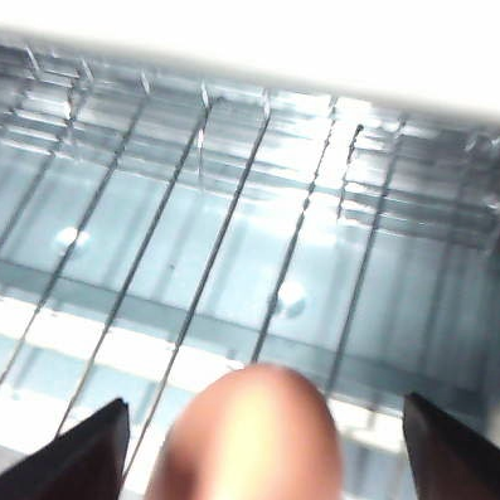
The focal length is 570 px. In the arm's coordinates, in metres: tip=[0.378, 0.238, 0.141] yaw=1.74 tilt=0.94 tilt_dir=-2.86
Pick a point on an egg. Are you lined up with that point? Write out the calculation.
Egg: at (243, 481)
Going straight down, the gripper lands at: (270, 414)
Gap right in the image ≈ -0.004 m
Gap up in the image ≈ -0.016 m
Image right, in the arm's axes = (cos(yaw), sin(yaw)) = (cos(1.74), sin(1.74)) = (-0.168, 0.986)
Image up, in the arm's axes = (-sin(yaw), cos(yaw)) = (-0.986, -0.168)
Move = gap right · image right + gap up · image up = -0.004 · (-0.168, 0.986) + (-0.016) · (-0.986, -0.168) = (0.016, -0.001) m
New position = tip + move = (0.378, 0.238) + (0.016, -0.001) = (0.394, 0.237) m
Distance to move = √(0.016² + (-0.001)²) = 0.016 m
Lined up (within 0.02 m)? 0.016 < 0.02, so yes
